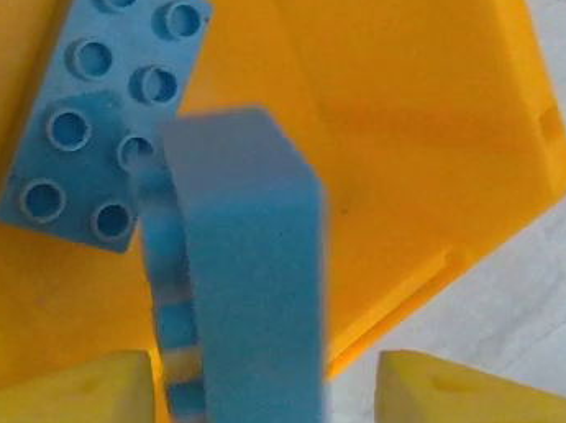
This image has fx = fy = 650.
How far away along the pointing direction is the small blue brick at (x=128, y=43) from the gripper fingertips in centimeters? No need to be exact. Don't use digits.

seven centimetres

Across and up/down, how far is the small blue brick at (x=128, y=43) from where the TCP is pointing in centimeters? No need to be exact. Don't use digits.

three centimetres to the left, then three centimetres up

